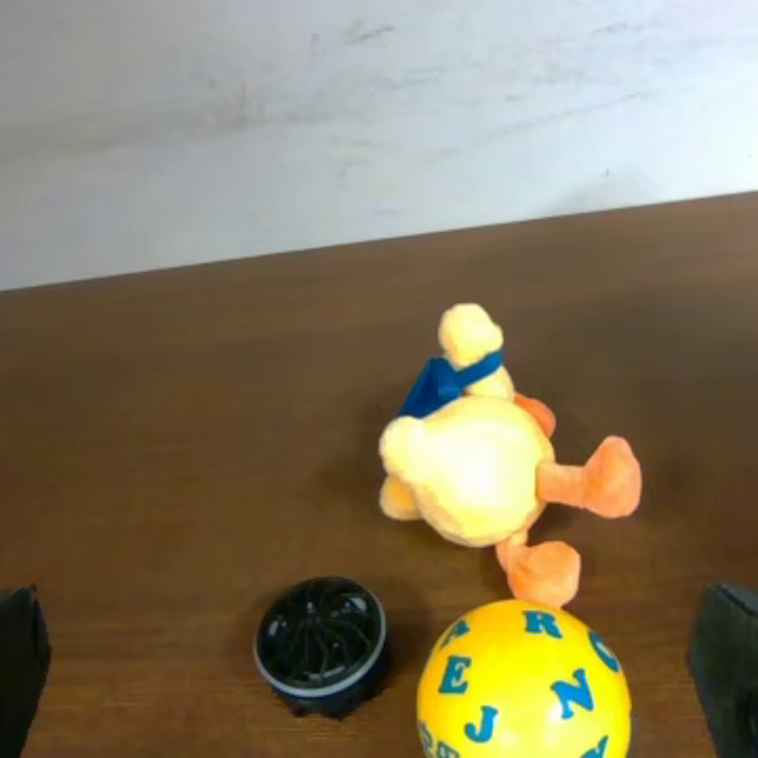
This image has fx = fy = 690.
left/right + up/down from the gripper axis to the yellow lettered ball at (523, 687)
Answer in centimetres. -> It's 4.6 centimetres to the right and 10.2 centimetres down in the gripper's frame.
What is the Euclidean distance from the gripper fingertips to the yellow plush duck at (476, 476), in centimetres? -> It's 19.5 centimetres.
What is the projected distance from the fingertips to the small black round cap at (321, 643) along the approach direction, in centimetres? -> 11.9 centimetres or so.
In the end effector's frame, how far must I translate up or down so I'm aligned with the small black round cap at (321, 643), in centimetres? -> Move the gripper 13.2 centimetres down.
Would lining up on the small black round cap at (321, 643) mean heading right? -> No.
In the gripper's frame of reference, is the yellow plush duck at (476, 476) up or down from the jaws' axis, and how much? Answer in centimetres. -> The up/down offset of the yellow plush duck at (476, 476) from the tool axis, in the gripper's own frame, is 8.9 centimetres down.
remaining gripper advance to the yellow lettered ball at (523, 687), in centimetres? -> Still 7.4 centimetres.
